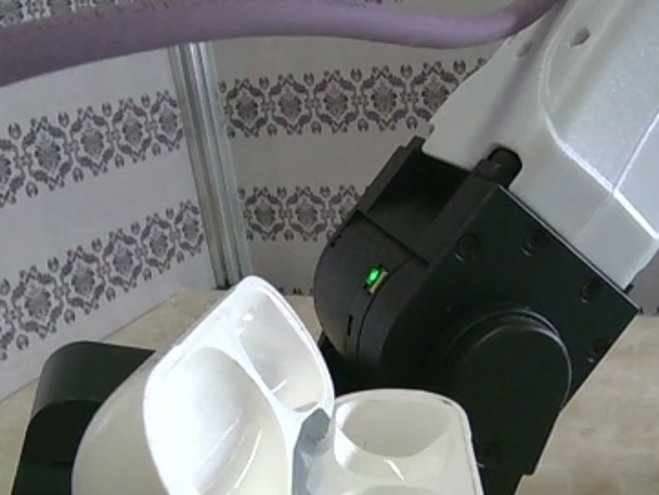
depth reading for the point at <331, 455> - 8.1 cm
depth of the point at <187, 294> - 88.2 cm
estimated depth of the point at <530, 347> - 16.2 cm
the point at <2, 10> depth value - 68.3 cm
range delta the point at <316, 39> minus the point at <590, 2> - 63.0 cm
